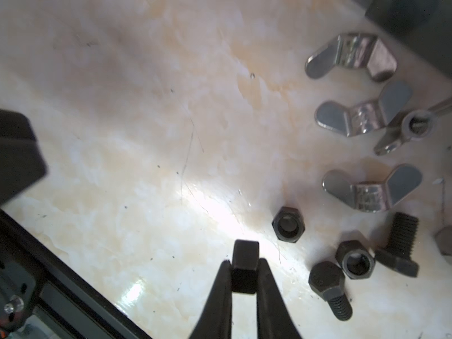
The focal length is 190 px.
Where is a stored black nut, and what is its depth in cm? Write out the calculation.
Position in the image: (288, 224)
Opposite edges: (278, 238), (299, 211)
Apparent size = sqrt((299 - 278)^2 + (238 - 211)^2) = 34 px
Physical size: about 2.4 cm
Distance from the camera = focal length * physical size / apparent size = 190 * 2.4 / 34 = 13.4 cm
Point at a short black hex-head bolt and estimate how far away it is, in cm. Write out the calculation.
Position in the image: (393, 256)
Opposite edges: (393, 269), (418, 219)
Apparent size = sqrt((418 - 393)^2 + (269 - 219)^2) = 56 px
Physical size: about 3.4 cm
Distance from the camera = focal length * physical size / apparent size = 190 * 3.4 / 56 = 11.5 cm
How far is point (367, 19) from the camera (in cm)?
12.2
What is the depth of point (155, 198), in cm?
16.0
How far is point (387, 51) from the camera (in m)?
0.12
